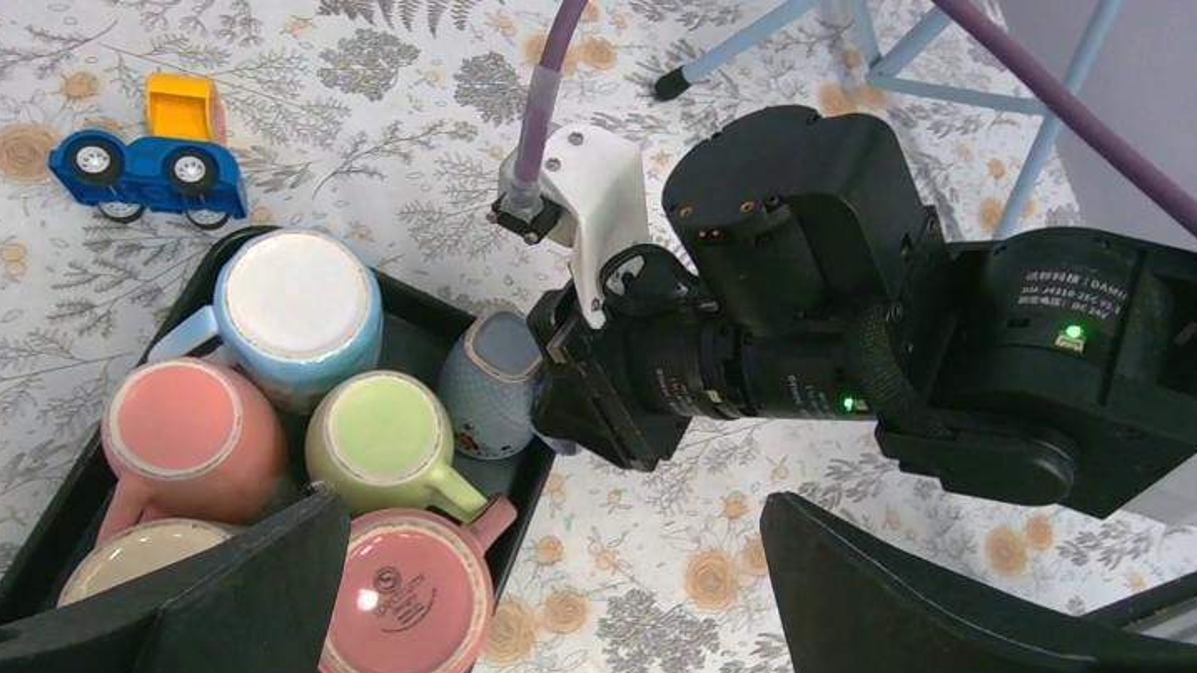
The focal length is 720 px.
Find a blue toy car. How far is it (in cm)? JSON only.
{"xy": [174, 176], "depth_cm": 39.8}
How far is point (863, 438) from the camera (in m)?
0.554
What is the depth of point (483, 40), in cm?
54.3
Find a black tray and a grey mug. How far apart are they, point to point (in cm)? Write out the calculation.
Black tray: at (426, 324), depth ≈ 47.1 cm
Grey mug: at (489, 379), depth ≈ 38.8 cm
Gap across the image ≈ 6.4 cm
Depth gap = 47.1 − 38.8 = 8.3 cm
Distance = √(gap across the image² + depth gap²) = √(6.4² + 8.3²) = 10.5 cm
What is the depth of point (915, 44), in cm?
56.3
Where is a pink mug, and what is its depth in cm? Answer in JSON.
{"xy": [194, 438], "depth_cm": 32.4}
